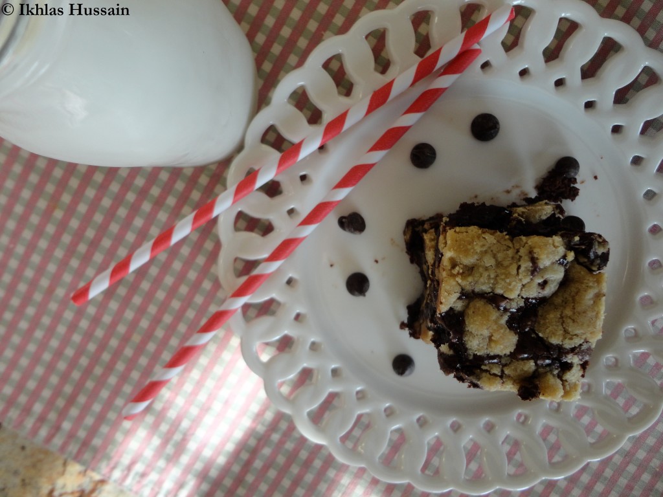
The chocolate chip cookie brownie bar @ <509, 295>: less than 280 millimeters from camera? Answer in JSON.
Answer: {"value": true}
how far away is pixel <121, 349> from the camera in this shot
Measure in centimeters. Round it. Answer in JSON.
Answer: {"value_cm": 27}
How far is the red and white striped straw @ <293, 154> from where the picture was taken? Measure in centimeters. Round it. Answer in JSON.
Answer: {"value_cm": 22}
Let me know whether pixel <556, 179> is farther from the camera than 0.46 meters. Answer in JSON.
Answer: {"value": false}
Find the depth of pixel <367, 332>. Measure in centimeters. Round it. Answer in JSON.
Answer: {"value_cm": 25}
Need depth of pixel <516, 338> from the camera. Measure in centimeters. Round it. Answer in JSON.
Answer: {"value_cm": 21}
